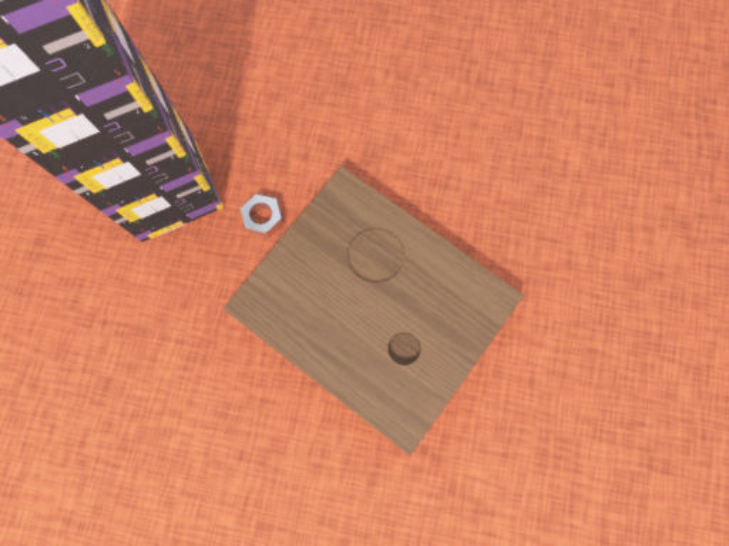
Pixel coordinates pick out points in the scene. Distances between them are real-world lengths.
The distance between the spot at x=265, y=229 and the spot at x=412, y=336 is 124 mm.
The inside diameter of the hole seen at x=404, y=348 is 21 mm.
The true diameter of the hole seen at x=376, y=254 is 39 mm.
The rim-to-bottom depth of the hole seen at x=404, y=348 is 9 mm.
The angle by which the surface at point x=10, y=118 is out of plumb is 0 deg.
